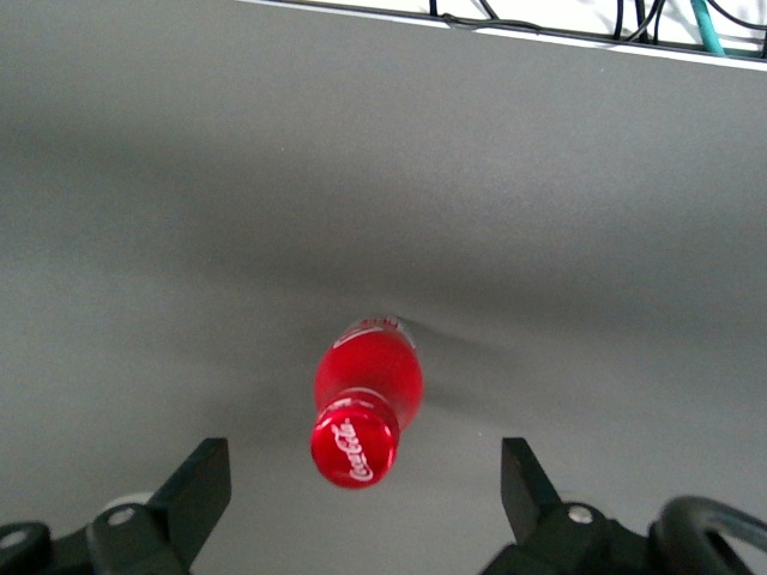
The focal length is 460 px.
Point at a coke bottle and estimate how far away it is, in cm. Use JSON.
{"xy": [366, 440], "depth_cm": 13.9}
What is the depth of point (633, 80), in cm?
31.8
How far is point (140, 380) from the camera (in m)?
0.327
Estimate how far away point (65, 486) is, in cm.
33.0
